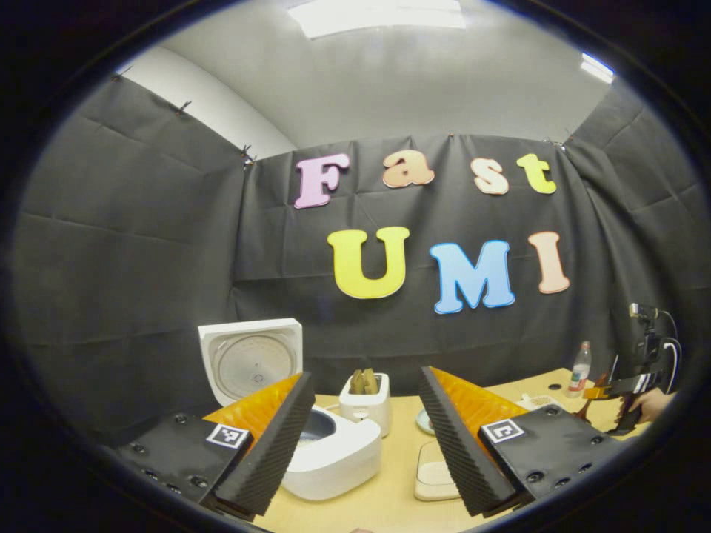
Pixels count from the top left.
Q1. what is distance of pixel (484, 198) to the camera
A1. 39.7 in

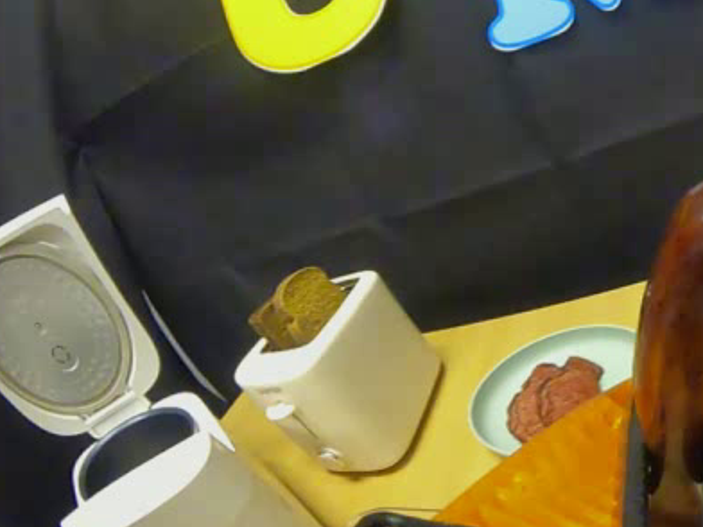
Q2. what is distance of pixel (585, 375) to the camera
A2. 20.7 in

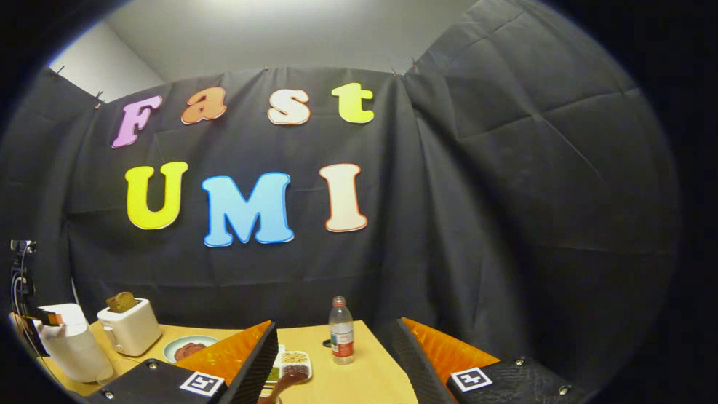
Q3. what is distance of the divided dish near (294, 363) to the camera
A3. 17.5 in

